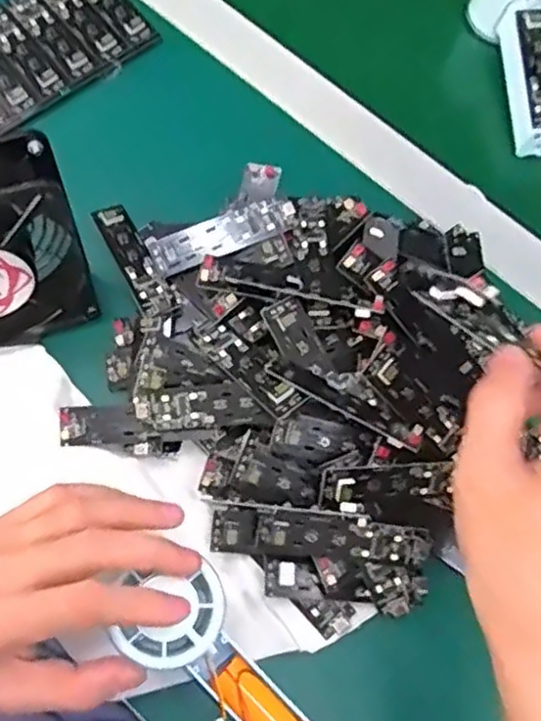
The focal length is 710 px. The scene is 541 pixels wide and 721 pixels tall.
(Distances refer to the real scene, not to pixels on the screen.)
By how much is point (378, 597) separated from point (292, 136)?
315 mm

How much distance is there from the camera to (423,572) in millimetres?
402

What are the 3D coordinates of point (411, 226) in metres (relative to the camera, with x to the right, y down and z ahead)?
(0.091, -0.087, 0.475)

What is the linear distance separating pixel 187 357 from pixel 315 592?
0.152 metres

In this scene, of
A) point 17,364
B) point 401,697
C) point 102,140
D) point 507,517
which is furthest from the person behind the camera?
point 102,140

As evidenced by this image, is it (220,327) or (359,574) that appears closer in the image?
(359,574)

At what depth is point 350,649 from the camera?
15.15 inches

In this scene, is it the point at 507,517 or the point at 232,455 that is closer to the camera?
the point at 507,517

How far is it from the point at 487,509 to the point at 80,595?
174mm

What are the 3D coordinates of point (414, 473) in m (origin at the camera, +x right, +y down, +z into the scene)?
(0.077, 0.061, 0.385)

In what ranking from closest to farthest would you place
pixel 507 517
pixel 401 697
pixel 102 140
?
pixel 507 517, pixel 401 697, pixel 102 140

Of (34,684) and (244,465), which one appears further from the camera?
(244,465)

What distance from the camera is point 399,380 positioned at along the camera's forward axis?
39.7 cm

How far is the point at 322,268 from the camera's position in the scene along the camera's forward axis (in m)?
0.437

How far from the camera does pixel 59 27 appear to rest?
1.702 ft

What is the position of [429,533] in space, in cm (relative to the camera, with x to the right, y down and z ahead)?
(8.6, 9.4, 38.6)

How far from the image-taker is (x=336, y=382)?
400 millimetres

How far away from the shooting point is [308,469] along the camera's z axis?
404 millimetres

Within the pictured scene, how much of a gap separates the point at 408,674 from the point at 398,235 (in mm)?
265

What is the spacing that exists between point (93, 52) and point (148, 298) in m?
0.204

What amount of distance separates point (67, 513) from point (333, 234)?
238 millimetres

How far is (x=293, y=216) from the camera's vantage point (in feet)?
1.474

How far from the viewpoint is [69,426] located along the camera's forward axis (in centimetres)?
40.1
